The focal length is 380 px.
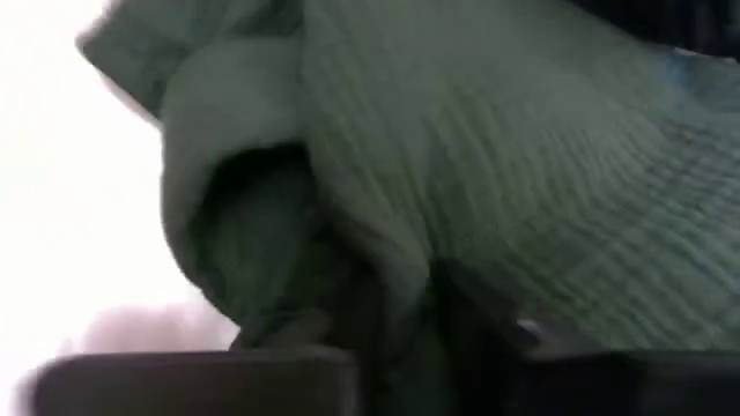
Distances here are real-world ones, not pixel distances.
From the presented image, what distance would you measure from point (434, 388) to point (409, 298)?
0.021 meters

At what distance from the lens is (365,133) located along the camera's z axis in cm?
10.4

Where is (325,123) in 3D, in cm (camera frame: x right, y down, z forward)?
(-1.3, -2.4, 10.1)

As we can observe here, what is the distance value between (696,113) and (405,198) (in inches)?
5.72

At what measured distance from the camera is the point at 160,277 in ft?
0.389

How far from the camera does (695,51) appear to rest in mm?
174

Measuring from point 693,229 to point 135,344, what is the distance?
0.187m

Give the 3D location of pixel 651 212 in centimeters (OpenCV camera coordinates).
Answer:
(9.8, 0.0, 13.1)

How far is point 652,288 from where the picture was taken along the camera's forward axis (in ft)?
0.376

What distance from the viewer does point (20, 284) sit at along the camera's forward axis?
106 millimetres

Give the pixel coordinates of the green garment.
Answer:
(393, 290)

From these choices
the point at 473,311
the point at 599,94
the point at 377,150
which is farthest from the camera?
the point at 599,94

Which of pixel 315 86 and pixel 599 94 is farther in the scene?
pixel 599 94

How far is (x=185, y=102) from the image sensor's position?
11.0 cm

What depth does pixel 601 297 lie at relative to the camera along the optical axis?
0.365 ft

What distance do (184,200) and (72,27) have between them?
0.083 m

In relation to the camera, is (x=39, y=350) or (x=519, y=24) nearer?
(x=39, y=350)

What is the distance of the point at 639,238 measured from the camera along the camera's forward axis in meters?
0.123
